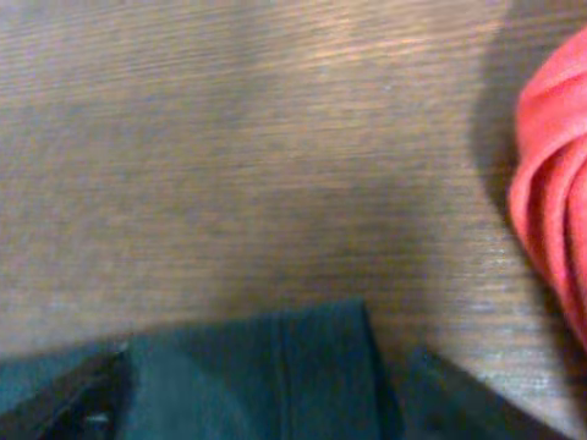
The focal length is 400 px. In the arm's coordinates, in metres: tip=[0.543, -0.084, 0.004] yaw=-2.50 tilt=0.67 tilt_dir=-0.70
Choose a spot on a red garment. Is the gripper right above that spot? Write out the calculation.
Red garment: at (586, 185)
Spot straight below the gripper: (275, 358)
Offset right in the image: about 0.073 m
Offset up in the image: about 0.041 m
Image right, in the arm's axes = (cos(yaw), sin(yaw)) = (cos(-2.50), sin(-2.50)) = (-0.801, -0.598)
Image up, in the arm's axes = (-sin(yaw), cos(yaw)) = (0.598, -0.801)
Move = offset right * image right + offset up * image up = 0.073 * (-0.801, -0.598) + 0.041 * (0.598, -0.801) = (-0.034, -0.076) m
Goal = tip + move = (0.543, -0.084) + (-0.034, -0.076) = (0.509, -0.160) m
Distance to move = sqrt((-0.034)^2 + (-0.076)^2) = 0.083 m
Lined up (within 0.02 m)? 0.083 >= 0.02, so no
